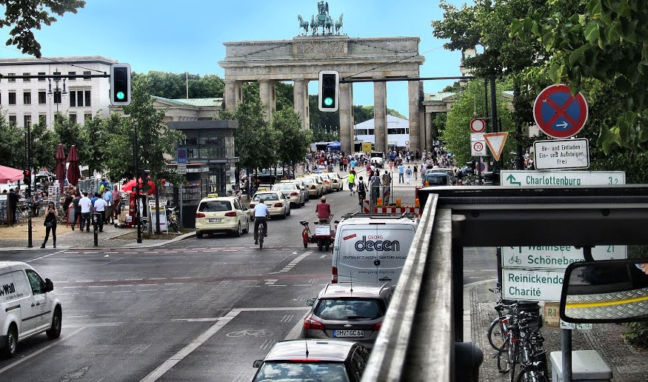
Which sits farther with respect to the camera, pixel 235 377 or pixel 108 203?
pixel 108 203

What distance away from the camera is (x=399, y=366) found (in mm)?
2352

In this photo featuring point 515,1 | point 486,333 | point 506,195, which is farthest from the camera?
point 515,1

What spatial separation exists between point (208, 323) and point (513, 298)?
35.7ft

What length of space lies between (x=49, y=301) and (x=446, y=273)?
16.0 m

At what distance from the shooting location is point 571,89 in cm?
902

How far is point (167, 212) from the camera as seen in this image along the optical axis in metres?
43.2

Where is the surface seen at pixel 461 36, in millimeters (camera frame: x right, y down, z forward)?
(4123, -4648, 30046)

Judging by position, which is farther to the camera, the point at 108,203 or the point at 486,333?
the point at 108,203

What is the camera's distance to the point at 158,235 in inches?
1595

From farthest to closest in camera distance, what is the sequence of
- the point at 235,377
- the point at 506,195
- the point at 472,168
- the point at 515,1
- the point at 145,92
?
the point at 472,168
the point at 145,92
the point at 515,1
the point at 235,377
the point at 506,195

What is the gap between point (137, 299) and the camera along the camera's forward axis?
2328 centimetres

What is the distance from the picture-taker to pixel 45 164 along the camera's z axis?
69.3 m

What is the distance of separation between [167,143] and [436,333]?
4031cm

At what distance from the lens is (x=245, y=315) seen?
67.4 ft

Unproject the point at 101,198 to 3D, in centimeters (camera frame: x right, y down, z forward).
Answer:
(-953, 33, 4252)

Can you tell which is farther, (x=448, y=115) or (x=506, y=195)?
(x=448, y=115)

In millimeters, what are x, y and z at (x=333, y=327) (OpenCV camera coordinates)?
(151, 2142, 15629)

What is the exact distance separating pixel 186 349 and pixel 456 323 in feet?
40.1

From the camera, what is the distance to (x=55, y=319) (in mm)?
18804

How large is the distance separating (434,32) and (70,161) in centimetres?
2762

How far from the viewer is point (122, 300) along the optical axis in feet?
76.2

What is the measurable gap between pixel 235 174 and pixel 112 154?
1573cm
